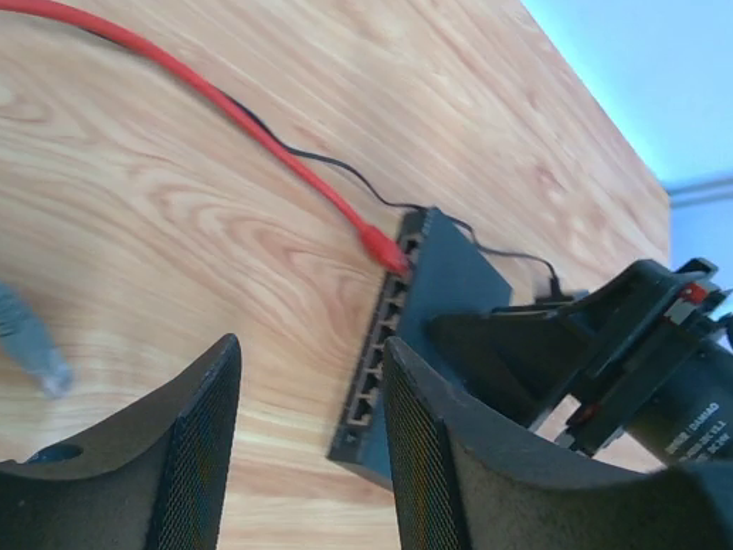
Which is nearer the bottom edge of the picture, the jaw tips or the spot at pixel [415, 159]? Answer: the jaw tips
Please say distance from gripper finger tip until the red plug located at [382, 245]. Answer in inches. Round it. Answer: about 7 inches
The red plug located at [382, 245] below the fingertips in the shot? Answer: no
